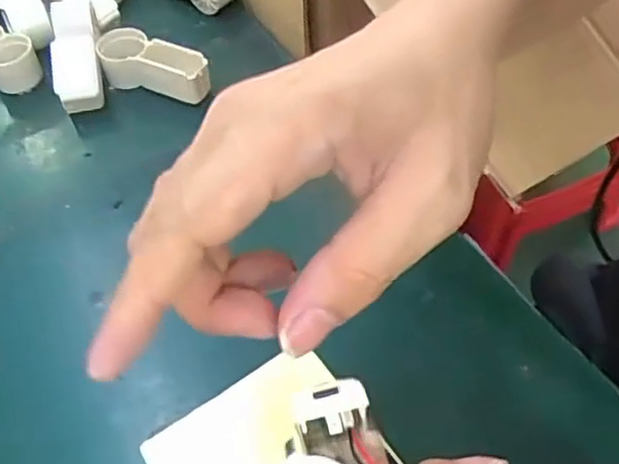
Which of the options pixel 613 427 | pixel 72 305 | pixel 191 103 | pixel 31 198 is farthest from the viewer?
pixel 191 103

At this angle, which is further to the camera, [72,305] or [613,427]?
[72,305]

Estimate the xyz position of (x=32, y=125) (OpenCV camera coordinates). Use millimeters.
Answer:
(-218, -84, 501)

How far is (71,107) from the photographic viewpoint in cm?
49.3

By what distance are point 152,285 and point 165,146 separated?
0.322 m

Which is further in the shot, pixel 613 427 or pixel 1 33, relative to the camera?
pixel 1 33

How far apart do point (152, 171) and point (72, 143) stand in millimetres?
75

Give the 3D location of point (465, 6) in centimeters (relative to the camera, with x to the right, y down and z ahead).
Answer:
(5.6, -8.2, 24.0)

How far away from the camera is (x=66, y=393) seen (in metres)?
0.366

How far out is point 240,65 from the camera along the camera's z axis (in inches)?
20.87

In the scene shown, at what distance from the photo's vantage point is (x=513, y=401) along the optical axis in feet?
1.236

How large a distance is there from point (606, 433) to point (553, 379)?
35mm

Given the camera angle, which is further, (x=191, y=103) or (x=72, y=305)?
(x=191, y=103)

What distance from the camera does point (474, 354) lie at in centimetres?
38.7

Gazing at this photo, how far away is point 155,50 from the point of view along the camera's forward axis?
1.615 feet

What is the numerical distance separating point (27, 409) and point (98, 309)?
69 mm

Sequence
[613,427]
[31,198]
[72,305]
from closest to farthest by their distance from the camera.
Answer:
[613,427]
[72,305]
[31,198]

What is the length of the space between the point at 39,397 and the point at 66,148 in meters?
0.198

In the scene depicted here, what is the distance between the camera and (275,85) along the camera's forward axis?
0.631 feet

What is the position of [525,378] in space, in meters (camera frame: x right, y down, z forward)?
(0.119, 0.081, 0.379)

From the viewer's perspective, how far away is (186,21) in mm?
570

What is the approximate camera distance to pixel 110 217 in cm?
44.1
